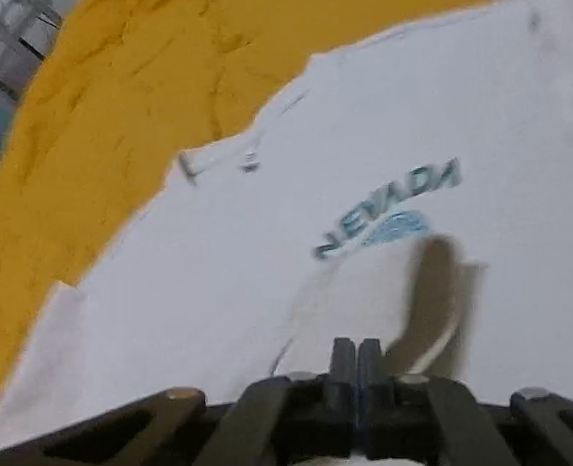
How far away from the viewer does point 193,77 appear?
0.65m

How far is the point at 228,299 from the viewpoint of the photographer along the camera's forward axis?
13.95 inches

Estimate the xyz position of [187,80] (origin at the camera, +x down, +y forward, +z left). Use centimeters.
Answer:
(-18.9, 66.1, 12.6)

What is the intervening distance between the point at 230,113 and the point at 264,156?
11.0 cm

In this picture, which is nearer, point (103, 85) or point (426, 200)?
point (426, 200)

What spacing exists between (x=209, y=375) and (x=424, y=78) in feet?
0.77

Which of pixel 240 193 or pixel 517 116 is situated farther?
pixel 240 193

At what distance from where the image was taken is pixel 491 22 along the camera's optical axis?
1.078ft

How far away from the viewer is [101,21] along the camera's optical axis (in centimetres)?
120.9

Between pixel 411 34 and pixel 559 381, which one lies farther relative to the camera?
pixel 411 34

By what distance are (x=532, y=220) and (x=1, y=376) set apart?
1.978 ft

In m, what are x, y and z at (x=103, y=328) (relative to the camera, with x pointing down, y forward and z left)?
(0.082, 0.451, 0.160)

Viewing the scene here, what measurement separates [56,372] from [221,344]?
22.0 centimetres

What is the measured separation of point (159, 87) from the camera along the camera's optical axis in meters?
0.73

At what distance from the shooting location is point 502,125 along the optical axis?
0.904 ft

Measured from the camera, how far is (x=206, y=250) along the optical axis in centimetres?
40.9

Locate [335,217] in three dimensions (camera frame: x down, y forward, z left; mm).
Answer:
(-9, 331, -30)

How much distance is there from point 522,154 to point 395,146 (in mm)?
91

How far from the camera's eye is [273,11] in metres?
0.59

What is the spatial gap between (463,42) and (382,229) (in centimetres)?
14.7

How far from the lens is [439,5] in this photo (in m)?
0.38

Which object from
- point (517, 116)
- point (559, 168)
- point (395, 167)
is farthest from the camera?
point (395, 167)

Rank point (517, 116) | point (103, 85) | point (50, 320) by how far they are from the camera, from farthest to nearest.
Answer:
point (103, 85)
point (50, 320)
point (517, 116)
